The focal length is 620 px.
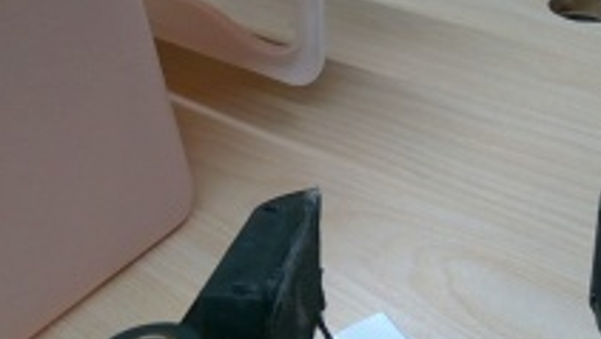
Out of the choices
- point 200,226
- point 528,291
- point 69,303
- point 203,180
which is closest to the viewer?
point 528,291

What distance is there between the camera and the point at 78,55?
0.693 feet

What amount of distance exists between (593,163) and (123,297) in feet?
0.702

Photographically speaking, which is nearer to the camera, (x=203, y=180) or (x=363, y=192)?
(x=363, y=192)

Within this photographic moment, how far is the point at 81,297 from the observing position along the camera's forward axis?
247 millimetres

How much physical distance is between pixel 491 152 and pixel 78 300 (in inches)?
7.47

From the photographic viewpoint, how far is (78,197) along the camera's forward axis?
23.0 cm

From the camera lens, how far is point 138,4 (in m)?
0.224

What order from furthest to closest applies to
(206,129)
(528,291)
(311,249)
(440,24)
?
(440,24) → (206,129) → (528,291) → (311,249)

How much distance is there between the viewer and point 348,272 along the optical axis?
0.803ft

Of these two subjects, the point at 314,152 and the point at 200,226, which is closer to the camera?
the point at 200,226

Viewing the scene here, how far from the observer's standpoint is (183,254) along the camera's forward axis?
10.38 inches

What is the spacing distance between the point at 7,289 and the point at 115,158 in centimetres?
5.6

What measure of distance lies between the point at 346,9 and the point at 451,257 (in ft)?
0.787

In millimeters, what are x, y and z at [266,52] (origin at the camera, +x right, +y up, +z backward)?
(-16, 60, -330)

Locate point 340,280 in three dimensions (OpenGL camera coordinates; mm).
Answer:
(16, -44, -242)

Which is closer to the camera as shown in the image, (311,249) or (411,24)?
(311,249)

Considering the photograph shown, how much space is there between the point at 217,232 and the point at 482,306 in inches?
4.57

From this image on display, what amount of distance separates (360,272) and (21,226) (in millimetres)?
118

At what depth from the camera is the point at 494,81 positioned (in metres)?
0.342

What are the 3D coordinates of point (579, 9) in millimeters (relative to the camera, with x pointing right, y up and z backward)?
(200, 116, -424)

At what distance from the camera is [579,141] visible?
0.291 meters

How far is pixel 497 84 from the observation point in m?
0.338
